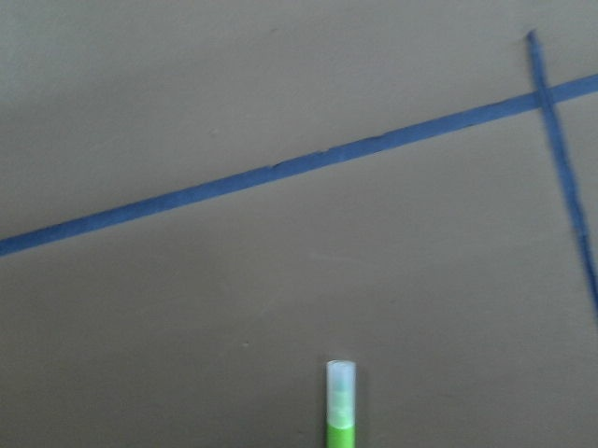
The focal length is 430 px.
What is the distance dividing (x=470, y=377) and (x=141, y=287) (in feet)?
0.690

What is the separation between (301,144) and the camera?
26.3 centimetres

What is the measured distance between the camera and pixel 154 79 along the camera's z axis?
26.4 cm

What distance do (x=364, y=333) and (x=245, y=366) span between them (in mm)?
77

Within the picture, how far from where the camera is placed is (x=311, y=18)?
26.0 cm

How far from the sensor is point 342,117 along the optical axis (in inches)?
10.32

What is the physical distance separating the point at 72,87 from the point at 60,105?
0.014m

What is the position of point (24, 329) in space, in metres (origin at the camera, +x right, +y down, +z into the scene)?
(-0.173, 0.065, 0.273)

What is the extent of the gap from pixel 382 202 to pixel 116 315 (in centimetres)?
17.9

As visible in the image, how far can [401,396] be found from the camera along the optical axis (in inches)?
10.56

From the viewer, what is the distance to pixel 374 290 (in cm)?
26.6

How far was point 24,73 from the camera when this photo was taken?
0.871 feet

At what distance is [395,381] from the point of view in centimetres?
26.8

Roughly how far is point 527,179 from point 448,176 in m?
0.047

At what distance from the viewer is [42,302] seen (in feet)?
0.892

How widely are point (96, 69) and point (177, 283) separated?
140 mm

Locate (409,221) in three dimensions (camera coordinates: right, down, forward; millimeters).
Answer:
(67, -3, 264)

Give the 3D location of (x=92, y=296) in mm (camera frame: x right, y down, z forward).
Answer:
(-129, 44, 271)
